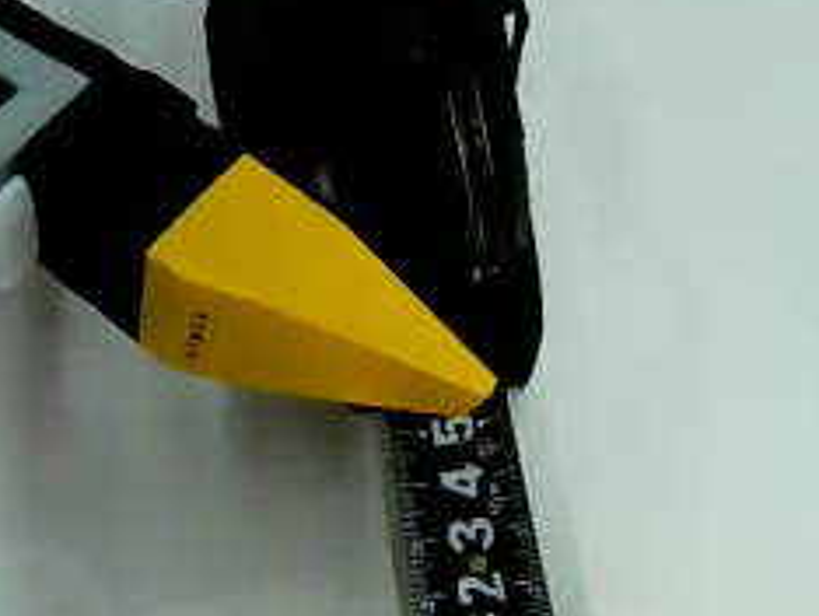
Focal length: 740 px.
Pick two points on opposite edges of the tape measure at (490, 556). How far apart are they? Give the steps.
Physical size ≈ 2.1 cm
Edge pixels: (406, 575), (536, 547)
Size in pixels = √((536 - 406)² + (575 - 547)²) = 133 px
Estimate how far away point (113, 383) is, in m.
0.156
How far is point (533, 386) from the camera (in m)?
0.149
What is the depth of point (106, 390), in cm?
15.5
